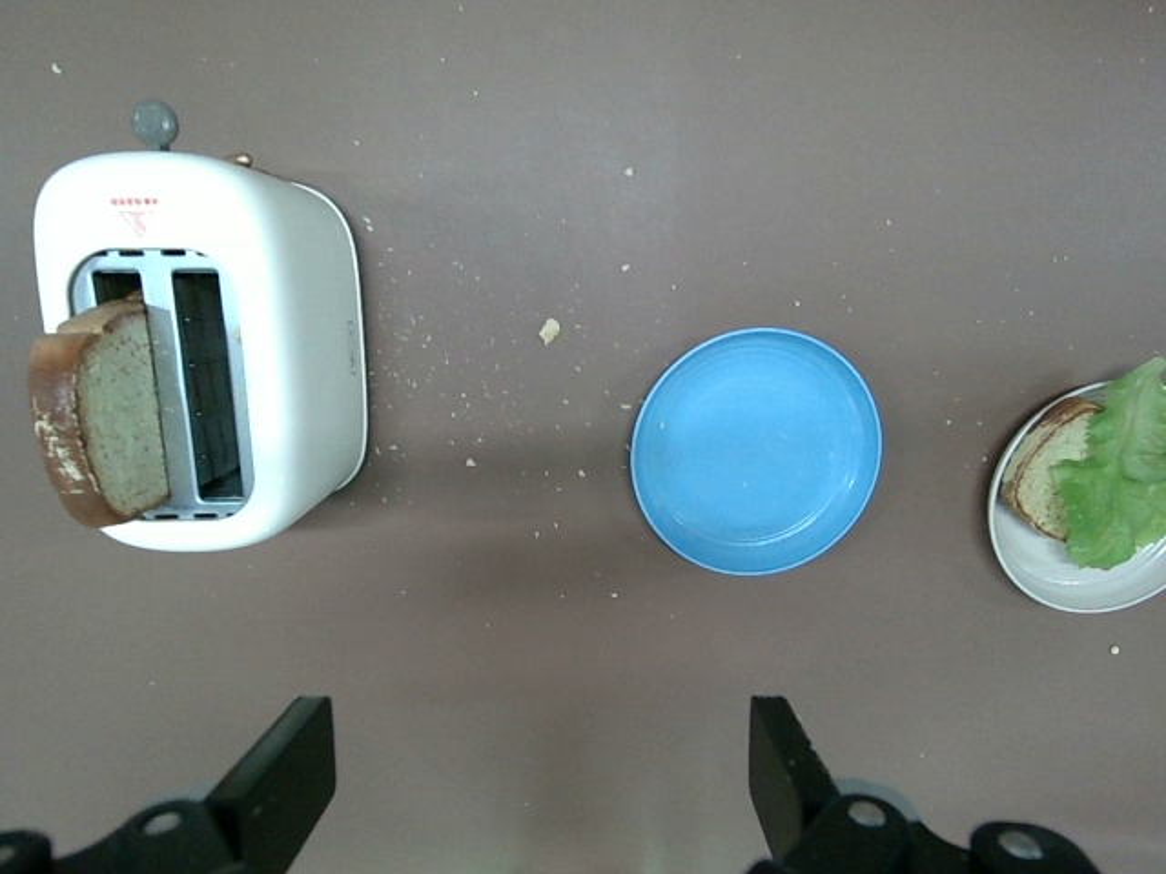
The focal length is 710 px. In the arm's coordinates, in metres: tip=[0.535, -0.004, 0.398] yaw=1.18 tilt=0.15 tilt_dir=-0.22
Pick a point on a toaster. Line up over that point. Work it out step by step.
Toaster: at (237, 255)
Going straight down, the gripper lands at: (562, 403)
Offset right in the image ≈ -0.170 m
Offset up in the image ≈ 0.113 m
Image right, in the arm's axes = (cos(yaw), sin(yaw)) = (cos(1.18), sin(1.18)) = (0.381, 0.925)
Image up, in the arm's axes = (-sin(yaw), cos(yaw)) = (-0.925, 0.381)
Move = offset right * image right + offset up * image up = -0.170 * (0.381, 0.925) + 0.113 * (-0.925, 0.381) = (-0.169, -0.114) m
Goal = tip + move = (0.535, -0.004) + (-0.169, -0.114) = (0.366, -0.118) m
Distance to move = sqrt((-0.169)^2 + (-0.114)^2) = 0.204 m
Lined up already (within 0.02 m)? 0.204 >= 0.02, so no
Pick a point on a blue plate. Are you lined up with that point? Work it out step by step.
Blue plate: at (758, 436)
Going straight down, the gripper lands at: (562, 403)
Offset right in the image ≈ 0.157 m
Offset up in the image ≈ -0.029 m
Image right, in the arm's axes = (cos(yaw), sin(yaw)) = (cos(1.18), sin(1.18)) = (0.381, 0.925)
Image up, in the arm's axes = (-sin(yaw), cos(yaw)) = (-0.925, 0.381)
Move = offset right * image right + offset up * image up = 0.157 * (0.381, 0.925) + (-0.029) * (-0.925, 0.381) = (0.087, 0.134) m
Goal = tip + move = (0.535, -0.004) + (0.087, 0.134) = (0.622, 0.130) m
Distance to move = sqrt(0.087^2 + 0.134^2) = 0.160 m
Lined up (within 0.02 m)? 0.160 >= 0.02, so no
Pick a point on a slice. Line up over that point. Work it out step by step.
Slice: at (92, 372)
Going straight down, the gripper lands at: (562, 403)
Offset right in the image ≈ -0.218 m
Offset up in the image ≈ 0.059 m
Image right, in the arm's axes = (cos(yaw), sin(yaw)) = (cos(1.18), sin(1.18)) = (0.381, 0.925)
Image up, in the arm's axes = (-sin(yaw), cos(yaw)) = (-0.925, 0.381)
Move = offset right * image right + offset up * image up = -0.218 * (0.381, 0.925) + 0.059 * (-0.925, 0.381) = (-0.138, -0.179) m
Goal = tip + move = (0.535, -0.004) + (-0.138, -0.179) = (0.397, -0.183) m
Distance to move = sqrt((-0.138)^2 + (-0.179)^2) = 0.226 m
Lined up already (within 0.02 m)? 0.226 >= 0.02, so no
